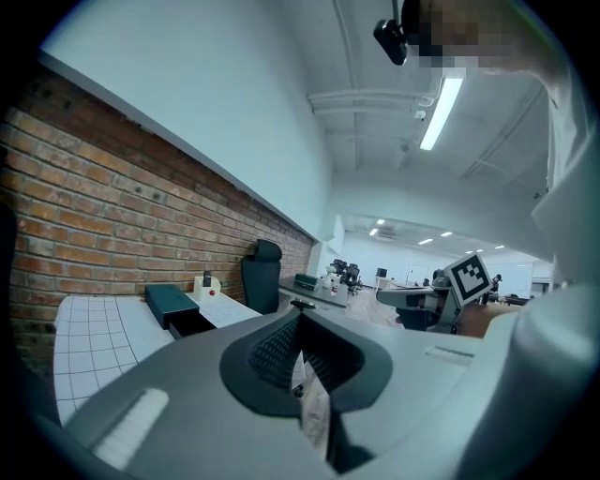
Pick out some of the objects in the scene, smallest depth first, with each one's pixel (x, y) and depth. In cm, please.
- white emergency stop box: [201, 293], 60.0 cm
- black office chair: [261, 271], 107.6 cm
- grey desk: [322, 298], 125.3 cm
- dark green box: [307, 281], 150.3 cm
- black office chair: [352, 280], 473.6 cm
- black office chair: [337, 263], 475.9 cm

